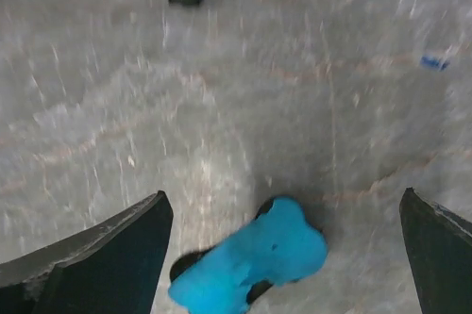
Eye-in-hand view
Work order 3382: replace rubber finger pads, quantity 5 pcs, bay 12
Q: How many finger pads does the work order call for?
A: 5 pcs
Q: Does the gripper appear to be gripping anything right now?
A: No, its fingers are spread apart and don't appear to be gripping anything.
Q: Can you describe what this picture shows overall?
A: A grey, marbled surface with pale and brownish veins fills most of the view, with two dark gripper fingers at the lower left and right. A bright blue, rounded, lumpy object with black parts showing beneath it sits near the bottom. There is also a tiny blue piece toward the upper right and a bit of something black cut off at the top edge.
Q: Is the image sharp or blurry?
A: It is rather soft and blurry, with little fine detail.
